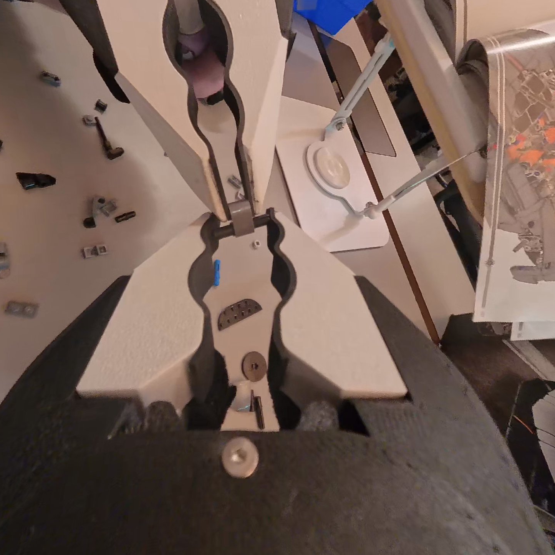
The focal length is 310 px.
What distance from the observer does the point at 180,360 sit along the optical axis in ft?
0.225

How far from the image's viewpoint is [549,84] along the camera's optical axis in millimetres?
212

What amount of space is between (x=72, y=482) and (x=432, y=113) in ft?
1.071

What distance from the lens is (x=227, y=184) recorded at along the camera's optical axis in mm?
310

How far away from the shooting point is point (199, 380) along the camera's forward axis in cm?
7.4

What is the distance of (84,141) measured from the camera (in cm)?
23.0

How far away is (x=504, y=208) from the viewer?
237 mm

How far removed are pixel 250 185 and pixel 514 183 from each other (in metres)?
0.210

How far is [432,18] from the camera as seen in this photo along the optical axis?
0.257 meters

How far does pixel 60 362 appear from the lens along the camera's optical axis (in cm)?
6.5

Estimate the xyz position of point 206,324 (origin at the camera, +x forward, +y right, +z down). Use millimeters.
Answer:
(78, -19, 11)

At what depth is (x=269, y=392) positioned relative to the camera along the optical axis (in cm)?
27.9

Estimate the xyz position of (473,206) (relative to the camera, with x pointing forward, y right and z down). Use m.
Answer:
(0.259, 0.150, -0.059)

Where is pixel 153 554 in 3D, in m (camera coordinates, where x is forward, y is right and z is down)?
(0.043, -0.017, 0.035)

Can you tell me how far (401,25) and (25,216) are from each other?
354 mm

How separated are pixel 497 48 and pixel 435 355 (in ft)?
0.804

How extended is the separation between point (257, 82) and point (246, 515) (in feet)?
0.389
